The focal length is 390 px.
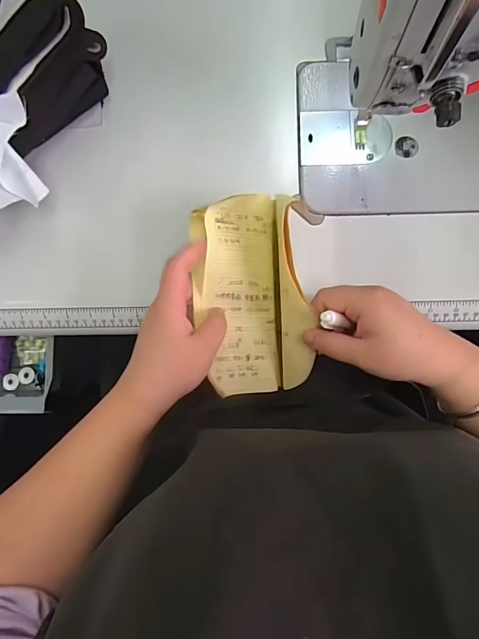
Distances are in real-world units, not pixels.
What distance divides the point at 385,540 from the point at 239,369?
0.665 ft

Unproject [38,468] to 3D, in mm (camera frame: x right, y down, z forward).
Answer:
(-154, 114, 305)

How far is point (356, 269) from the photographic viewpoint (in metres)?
0.423

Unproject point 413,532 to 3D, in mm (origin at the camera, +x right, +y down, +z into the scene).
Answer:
(86, 105, 194)

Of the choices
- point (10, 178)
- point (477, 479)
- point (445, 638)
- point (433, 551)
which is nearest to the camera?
point (445, 638)

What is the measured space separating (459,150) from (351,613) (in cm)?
42.6

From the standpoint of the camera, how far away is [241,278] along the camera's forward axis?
1.173 feet

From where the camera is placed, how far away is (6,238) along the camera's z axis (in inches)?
17.26

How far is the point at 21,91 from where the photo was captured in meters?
0.360

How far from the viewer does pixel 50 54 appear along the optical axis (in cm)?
36.4

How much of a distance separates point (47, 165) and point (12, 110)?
74 mm

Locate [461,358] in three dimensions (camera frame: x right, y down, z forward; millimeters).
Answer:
(168, 30, 294)

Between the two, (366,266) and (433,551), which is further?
(366,266)

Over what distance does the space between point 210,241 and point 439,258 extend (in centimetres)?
25.0

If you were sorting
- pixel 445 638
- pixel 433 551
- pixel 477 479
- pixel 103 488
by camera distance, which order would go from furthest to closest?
pixel 103 488 > pixel 477 479 > pixel 433 551 > pixel 445 638

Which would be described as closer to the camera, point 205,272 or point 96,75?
point 205,272

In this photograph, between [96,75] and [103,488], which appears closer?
[103,488]

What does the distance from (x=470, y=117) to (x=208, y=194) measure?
29.3 cm

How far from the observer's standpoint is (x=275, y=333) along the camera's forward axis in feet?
1.263

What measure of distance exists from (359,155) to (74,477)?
40.8cm

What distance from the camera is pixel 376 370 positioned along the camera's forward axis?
30.7 cm

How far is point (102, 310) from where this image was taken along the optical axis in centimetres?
42.5

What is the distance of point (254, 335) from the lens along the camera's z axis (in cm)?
37.3
